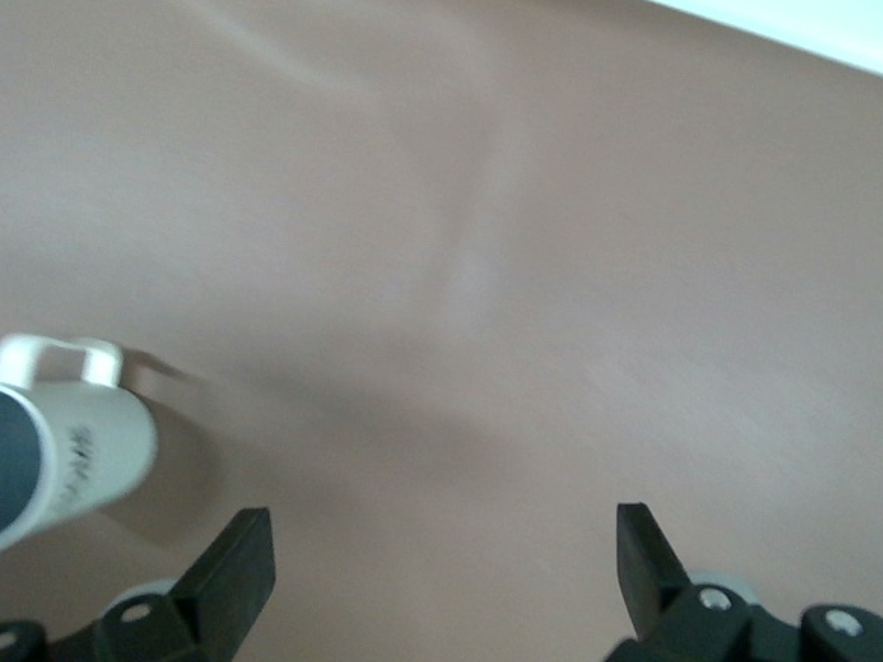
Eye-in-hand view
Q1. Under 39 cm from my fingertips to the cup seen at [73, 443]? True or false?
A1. true

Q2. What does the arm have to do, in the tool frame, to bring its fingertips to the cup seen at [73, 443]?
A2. 20.2 cm to the left, 3.0 cm down, 13.8 cm forward

